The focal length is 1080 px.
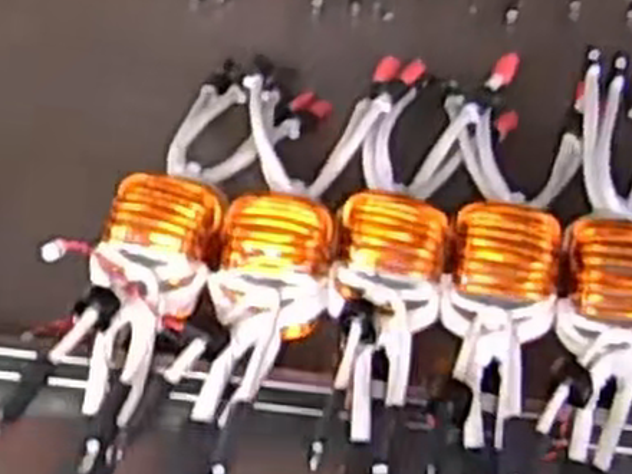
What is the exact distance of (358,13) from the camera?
0.972 metres

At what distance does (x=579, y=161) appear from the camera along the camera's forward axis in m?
0.746

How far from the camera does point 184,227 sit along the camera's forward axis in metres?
0.651

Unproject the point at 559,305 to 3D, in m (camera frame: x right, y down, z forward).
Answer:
(0.147, 0.041, 0.656)

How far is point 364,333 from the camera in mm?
612

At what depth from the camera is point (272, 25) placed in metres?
0.963

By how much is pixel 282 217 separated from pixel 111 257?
0.349 ft

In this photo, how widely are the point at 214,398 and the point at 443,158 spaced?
252mm

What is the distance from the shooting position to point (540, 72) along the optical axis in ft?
3.167

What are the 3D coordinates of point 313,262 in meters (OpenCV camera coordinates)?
(-0.001, 0.015, 0.635)

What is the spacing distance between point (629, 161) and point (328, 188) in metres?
0.202

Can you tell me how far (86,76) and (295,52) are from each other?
0.189 metres

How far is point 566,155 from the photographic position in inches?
30.17

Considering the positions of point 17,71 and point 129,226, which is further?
point 17,71

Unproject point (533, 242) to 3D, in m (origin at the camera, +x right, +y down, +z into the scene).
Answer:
(0.132, 0.003, 0.660)

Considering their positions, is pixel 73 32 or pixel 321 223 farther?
pixel 73 32

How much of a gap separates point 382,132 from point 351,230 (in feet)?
0.387

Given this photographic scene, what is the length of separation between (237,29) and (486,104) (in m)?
0.269

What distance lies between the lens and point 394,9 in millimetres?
974

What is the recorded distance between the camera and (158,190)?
0.660m

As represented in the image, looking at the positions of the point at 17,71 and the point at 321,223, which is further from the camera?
the point at 17,71
